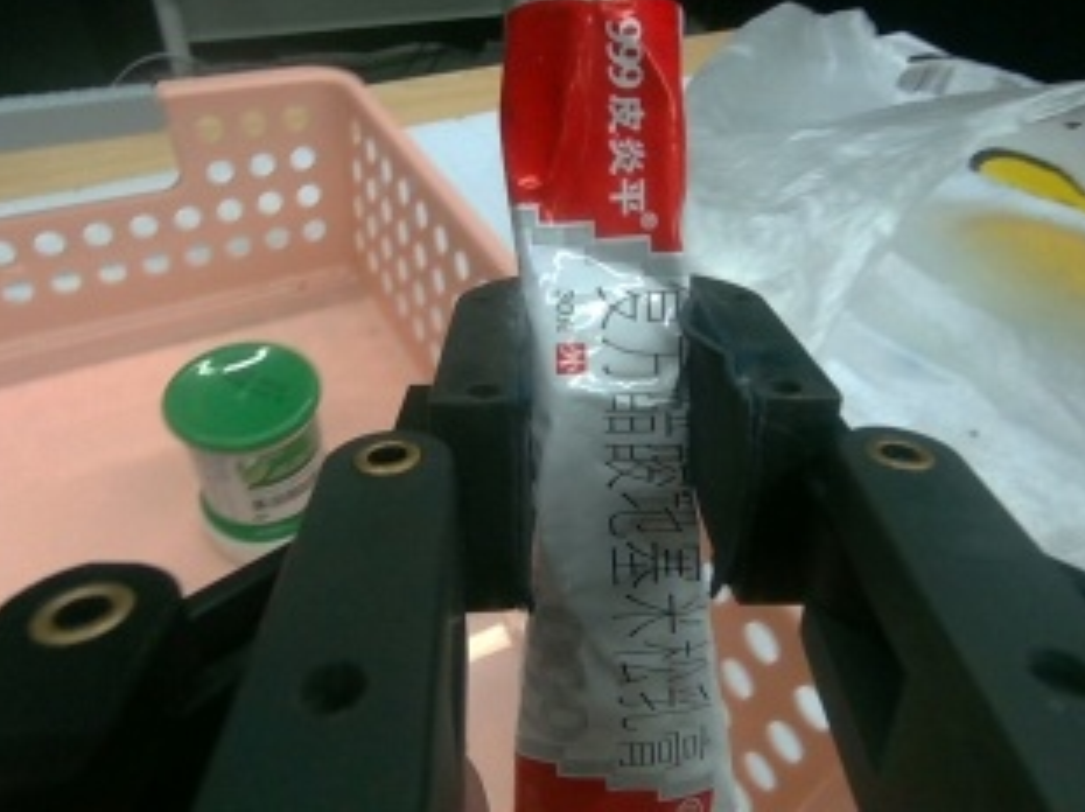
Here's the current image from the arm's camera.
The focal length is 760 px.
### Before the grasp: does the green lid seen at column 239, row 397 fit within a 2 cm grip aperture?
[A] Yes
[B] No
B

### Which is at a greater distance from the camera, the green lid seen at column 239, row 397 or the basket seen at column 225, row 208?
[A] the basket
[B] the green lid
A

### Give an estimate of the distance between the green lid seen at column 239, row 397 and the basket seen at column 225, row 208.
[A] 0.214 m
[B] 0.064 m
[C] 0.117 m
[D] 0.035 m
C

